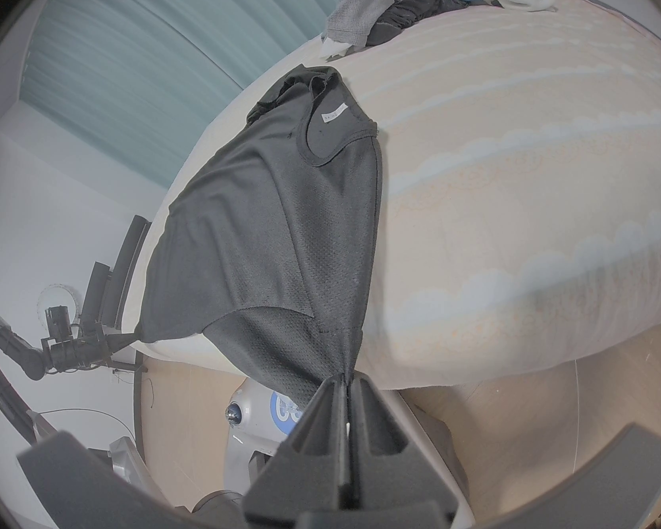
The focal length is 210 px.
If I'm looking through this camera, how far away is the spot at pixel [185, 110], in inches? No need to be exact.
51 inches.
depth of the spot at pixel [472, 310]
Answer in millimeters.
78 millimeters.
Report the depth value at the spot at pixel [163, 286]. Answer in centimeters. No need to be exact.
30 centimeters.
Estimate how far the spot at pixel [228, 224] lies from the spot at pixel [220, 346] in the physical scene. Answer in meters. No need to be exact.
0.13 meters.
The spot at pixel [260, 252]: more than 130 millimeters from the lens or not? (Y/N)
Y.
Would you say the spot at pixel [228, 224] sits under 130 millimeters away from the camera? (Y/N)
N.
